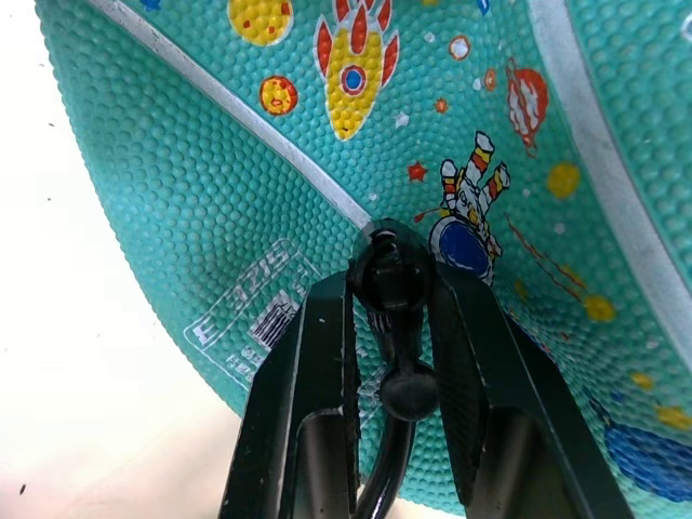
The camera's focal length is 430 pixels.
Locate the ball with one point.
Answer:
(269, 150)
Tell me the distance from the camera to the spot at (69, 361).
Answer:
5.4 inches.
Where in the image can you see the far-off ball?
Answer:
Not in this picture.
